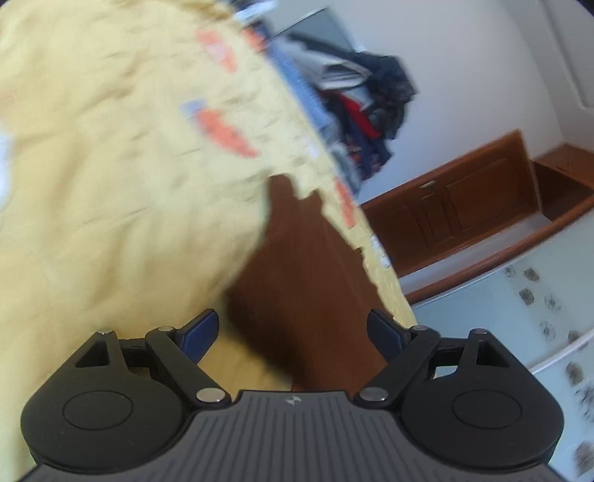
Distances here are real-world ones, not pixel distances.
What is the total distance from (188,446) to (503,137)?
294.3 centimetres

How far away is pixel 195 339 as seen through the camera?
0.352 ft

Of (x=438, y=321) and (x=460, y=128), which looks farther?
(x=460, y=128)

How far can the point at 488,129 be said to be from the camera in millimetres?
1914

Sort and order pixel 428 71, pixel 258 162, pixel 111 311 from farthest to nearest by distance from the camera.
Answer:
pixel 428 71 → pixel 258 162 → pixel 111 311

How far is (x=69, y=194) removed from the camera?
96mm

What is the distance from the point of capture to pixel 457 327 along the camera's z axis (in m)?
1.226

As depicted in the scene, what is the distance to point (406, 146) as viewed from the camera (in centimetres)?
220.8

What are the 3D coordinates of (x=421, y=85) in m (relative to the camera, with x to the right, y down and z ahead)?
(1.121, -1.397, 1.909)

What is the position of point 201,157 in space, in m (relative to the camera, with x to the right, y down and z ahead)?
(-0.071, -0.070, 0.201)

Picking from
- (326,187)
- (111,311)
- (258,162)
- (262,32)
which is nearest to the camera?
(111,311)

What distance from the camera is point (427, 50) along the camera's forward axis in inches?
68.15

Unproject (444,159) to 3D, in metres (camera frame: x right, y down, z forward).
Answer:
(1.389, -0.798, 2.174)

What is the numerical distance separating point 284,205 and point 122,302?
0.639 feet

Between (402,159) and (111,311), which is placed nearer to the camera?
(111,311)

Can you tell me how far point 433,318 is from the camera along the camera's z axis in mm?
1399

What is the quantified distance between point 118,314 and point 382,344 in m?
0.121

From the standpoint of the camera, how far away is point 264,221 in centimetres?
24.6

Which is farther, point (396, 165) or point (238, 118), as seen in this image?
point (396, 165)

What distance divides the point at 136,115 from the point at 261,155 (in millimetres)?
164

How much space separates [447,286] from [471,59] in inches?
79.55

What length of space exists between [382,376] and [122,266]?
0.116 metres

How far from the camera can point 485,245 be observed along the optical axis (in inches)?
92.04
